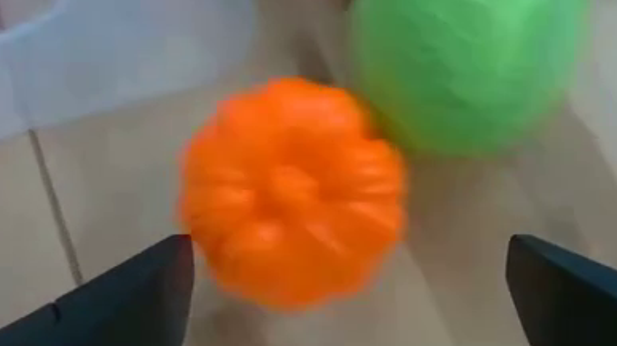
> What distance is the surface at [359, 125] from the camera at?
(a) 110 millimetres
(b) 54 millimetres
(a)
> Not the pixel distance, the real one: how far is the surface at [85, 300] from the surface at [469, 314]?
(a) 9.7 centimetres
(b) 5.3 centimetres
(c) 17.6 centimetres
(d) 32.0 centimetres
(a)
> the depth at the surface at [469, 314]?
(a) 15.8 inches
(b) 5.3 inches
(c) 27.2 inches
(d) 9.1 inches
(b)
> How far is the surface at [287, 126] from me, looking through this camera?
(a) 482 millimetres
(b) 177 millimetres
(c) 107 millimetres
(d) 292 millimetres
(c)
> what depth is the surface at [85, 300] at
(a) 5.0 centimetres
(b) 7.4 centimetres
(b)
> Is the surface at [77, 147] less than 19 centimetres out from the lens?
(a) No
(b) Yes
(b)
